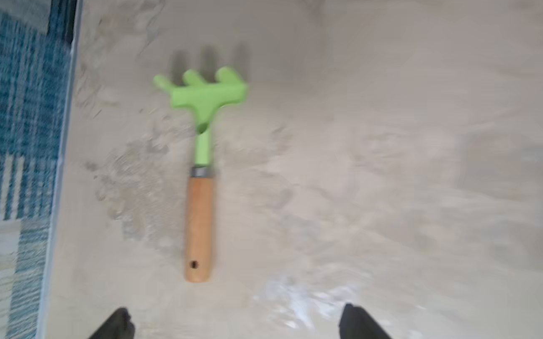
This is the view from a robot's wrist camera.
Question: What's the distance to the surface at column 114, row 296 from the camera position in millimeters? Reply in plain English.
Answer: That's 269mm.

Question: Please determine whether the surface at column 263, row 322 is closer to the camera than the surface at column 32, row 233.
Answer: Yes

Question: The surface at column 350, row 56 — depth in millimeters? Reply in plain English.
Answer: About 234mm.

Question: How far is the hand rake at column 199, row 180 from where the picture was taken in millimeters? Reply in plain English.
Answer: Looks like 239mm.

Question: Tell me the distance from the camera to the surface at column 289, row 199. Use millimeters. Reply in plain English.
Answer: Roughly 240mm.

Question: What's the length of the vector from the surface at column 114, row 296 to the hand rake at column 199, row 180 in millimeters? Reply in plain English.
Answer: I get 150mm.

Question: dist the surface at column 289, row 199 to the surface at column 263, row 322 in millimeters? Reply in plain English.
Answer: Just about 100mm.

